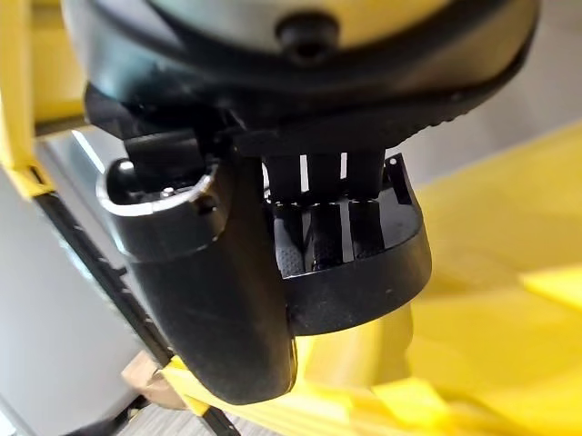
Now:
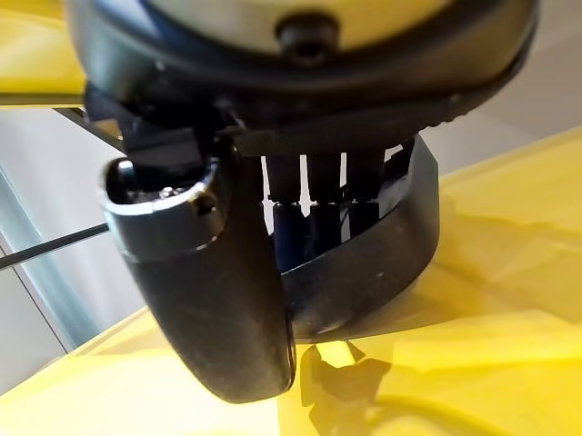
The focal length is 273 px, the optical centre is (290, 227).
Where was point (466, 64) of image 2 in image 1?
on the gripper
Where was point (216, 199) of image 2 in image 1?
on the gripper
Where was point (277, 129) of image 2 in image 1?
on the gripper
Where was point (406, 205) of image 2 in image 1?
moved
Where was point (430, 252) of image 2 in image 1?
moved
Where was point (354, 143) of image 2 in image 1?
on the gripper
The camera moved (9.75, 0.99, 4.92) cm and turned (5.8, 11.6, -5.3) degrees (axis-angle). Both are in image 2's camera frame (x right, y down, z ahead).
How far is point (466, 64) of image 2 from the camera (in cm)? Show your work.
Match in image 1: it moves with the camera, so can't triangulate
Depth by eye ~ 4.5 cm
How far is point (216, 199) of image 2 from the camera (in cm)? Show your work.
Match in image 1: it moves with the camera, so can't triangulate
Depth by eye ~ 6.3 cm
